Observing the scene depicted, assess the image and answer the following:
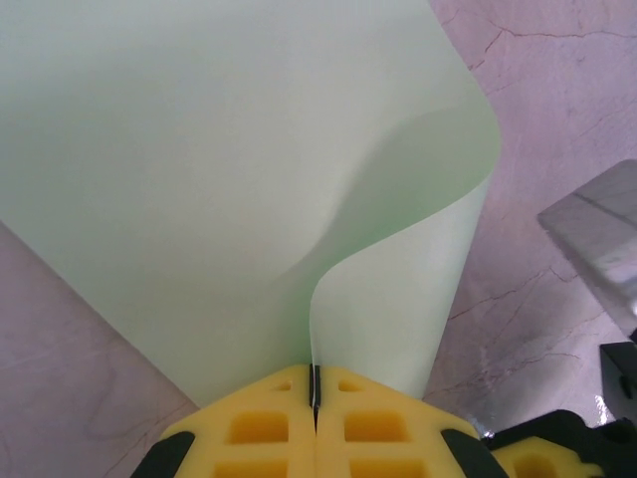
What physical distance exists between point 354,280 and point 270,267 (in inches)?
0.91

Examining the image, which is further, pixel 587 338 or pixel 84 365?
pixel 587 338

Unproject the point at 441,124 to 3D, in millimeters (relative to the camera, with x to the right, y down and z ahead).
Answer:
(34, -31, 104)

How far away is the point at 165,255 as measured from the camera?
7.3 centimetres

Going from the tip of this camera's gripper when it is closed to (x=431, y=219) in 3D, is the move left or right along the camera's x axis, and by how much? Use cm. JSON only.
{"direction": "right", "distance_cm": 3.1}

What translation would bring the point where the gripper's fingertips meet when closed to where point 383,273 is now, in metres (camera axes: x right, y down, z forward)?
(0.017, -0.027, 0.007)

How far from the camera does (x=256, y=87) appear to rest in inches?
3.02

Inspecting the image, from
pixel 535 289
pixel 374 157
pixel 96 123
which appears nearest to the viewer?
pixel 96 123

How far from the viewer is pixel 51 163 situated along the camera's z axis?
0.201 feet

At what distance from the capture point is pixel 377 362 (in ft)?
0.339

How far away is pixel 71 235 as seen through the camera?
64 mm

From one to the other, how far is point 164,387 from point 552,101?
14.4 cm

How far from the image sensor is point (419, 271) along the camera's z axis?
0.345 feet

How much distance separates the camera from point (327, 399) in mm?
73

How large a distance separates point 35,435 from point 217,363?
0.107 ft

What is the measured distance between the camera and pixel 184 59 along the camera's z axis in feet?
0.226

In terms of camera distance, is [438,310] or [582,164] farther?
[582,164]

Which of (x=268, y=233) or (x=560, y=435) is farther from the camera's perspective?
(x=560, y=435)

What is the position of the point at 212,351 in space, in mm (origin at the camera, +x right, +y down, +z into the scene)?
(-21, 23, 80)

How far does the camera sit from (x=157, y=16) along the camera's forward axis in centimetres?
6.6

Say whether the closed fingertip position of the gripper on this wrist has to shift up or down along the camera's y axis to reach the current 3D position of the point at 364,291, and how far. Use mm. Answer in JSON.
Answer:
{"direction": "up", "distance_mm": 22}

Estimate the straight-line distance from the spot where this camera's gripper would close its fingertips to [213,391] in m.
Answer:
0.024

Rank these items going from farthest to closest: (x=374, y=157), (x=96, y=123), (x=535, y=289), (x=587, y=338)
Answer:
1. (x=587, y=338)
2. (x=535, y=289)
3. (x=374, y=157)
4. (x=96, y=123)

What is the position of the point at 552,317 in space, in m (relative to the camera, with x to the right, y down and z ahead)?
(0.096, 0.031, 0.155)

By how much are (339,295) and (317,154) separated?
0.033 m
